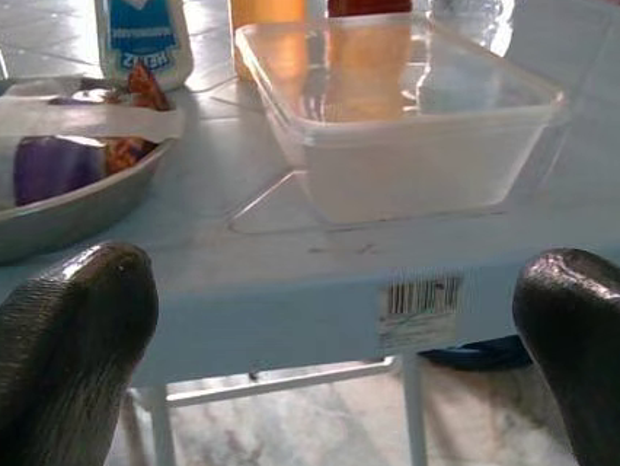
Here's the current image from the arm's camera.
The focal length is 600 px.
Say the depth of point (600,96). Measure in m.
about 0.378 m
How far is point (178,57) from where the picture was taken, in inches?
about 15.7 in
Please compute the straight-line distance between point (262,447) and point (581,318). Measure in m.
about 1.021 m
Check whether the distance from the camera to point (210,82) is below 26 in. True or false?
true
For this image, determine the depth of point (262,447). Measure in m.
about 1.030 m
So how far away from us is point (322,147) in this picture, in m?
about 0.228 m
